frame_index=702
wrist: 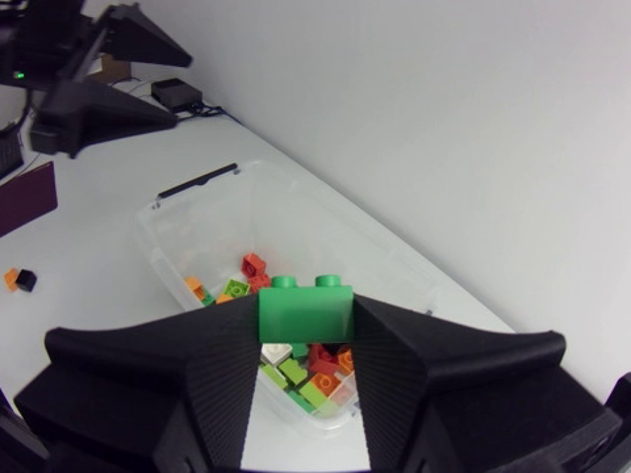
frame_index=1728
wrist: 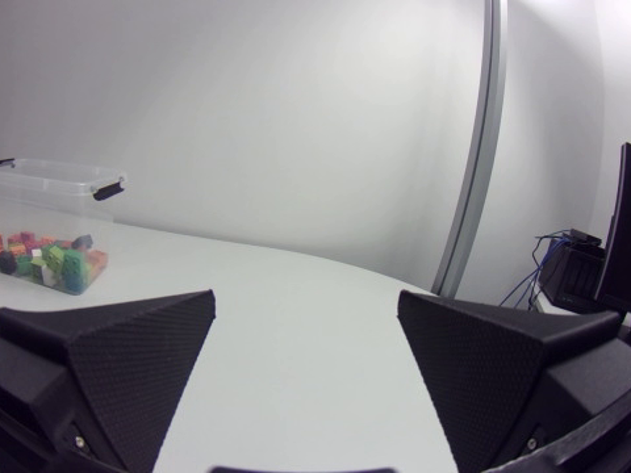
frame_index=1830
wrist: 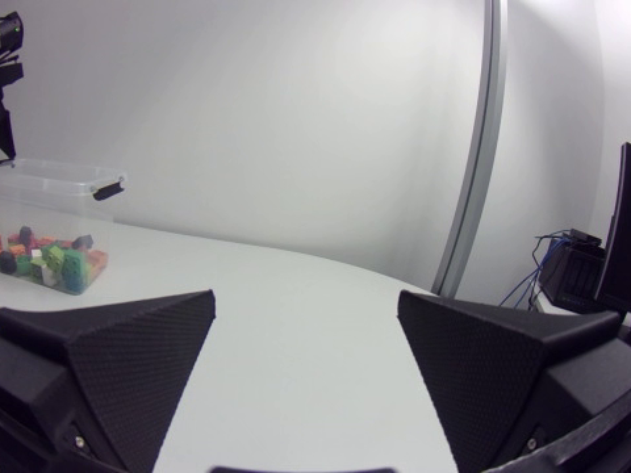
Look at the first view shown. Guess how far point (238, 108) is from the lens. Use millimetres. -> 829
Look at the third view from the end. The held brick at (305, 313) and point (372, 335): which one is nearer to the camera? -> point (372, 335)
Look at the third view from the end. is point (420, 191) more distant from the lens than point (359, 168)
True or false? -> false
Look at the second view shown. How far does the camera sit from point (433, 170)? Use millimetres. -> 869
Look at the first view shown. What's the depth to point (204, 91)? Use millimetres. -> 938
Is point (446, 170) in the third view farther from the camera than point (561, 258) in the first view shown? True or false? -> true
